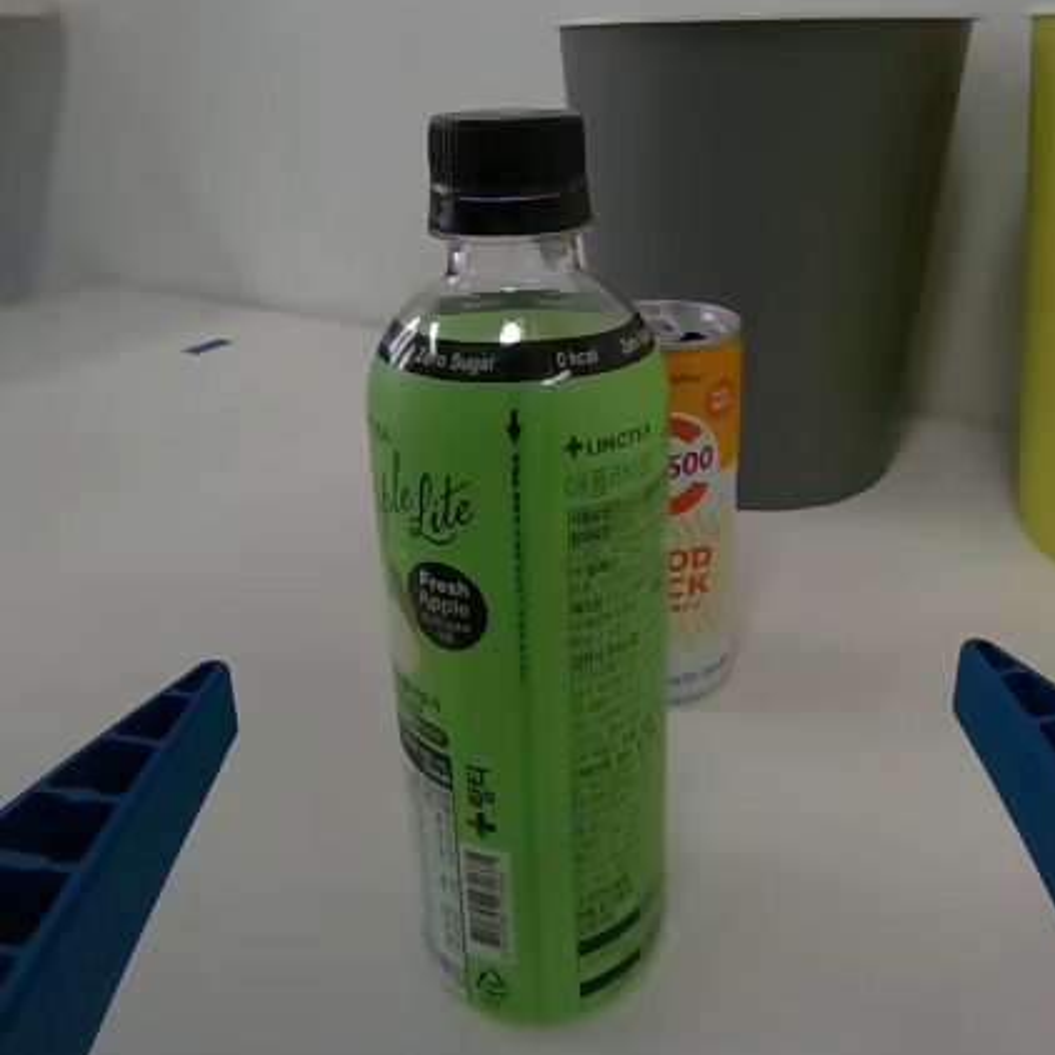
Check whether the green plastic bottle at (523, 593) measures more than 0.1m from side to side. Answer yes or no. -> no
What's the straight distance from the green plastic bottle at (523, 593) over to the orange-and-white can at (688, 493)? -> 0.135m
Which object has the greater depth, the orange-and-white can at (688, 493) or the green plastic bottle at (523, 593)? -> the orange-and-white can
